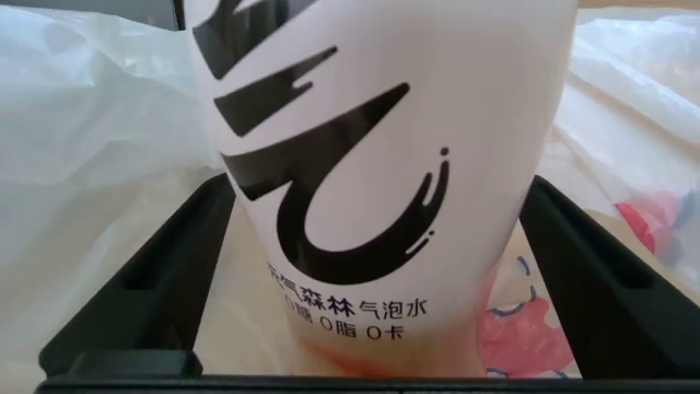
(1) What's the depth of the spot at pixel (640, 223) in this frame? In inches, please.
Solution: 5.7 in
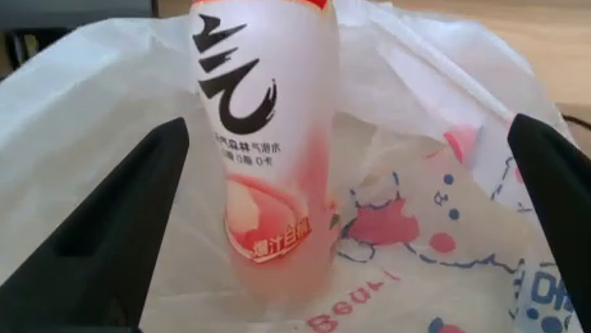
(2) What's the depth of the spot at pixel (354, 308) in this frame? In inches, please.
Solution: 9.5 in
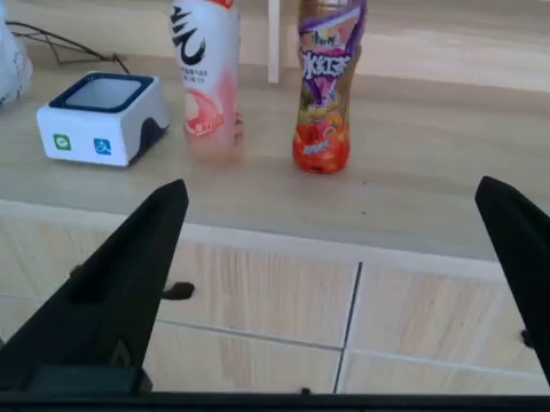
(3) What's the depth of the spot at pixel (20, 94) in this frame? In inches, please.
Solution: 22.9 in
